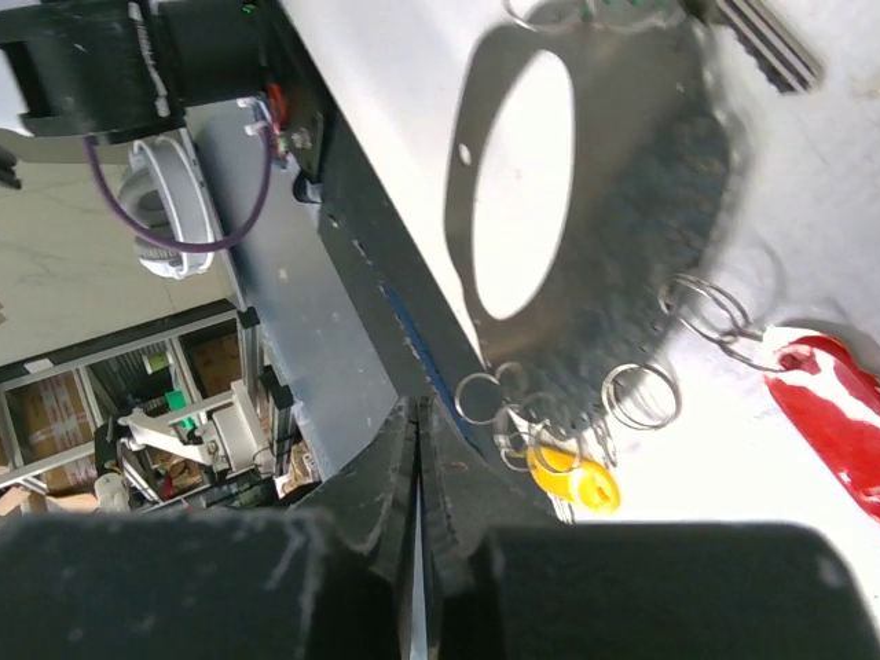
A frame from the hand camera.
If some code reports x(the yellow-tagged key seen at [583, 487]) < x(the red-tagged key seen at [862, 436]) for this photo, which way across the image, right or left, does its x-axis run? right
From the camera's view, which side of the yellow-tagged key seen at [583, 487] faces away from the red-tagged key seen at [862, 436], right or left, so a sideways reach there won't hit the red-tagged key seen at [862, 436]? left
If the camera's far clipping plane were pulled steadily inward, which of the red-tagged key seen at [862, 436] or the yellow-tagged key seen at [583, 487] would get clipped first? the yellow-tagged key
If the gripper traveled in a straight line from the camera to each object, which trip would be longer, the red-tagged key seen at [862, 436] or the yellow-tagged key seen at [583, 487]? the yellow-tagged key
